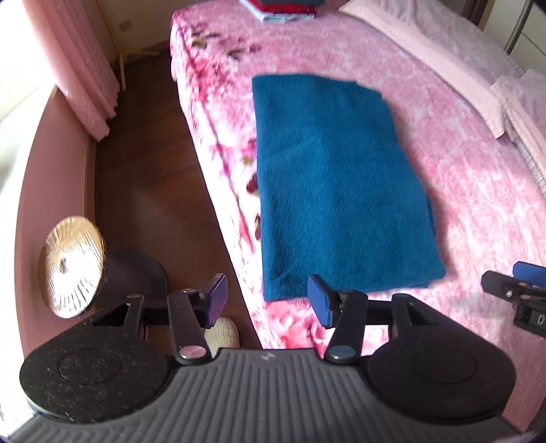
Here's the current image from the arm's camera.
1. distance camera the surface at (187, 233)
36.9 in
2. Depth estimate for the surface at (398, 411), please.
1.4 in
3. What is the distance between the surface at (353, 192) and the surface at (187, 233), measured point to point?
28.5 in
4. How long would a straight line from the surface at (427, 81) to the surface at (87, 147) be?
57.8 in
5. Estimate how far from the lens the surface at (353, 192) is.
14.6 in
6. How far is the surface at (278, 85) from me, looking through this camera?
18.8 in
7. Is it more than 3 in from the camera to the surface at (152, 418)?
no
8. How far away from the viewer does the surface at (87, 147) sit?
39.7 in
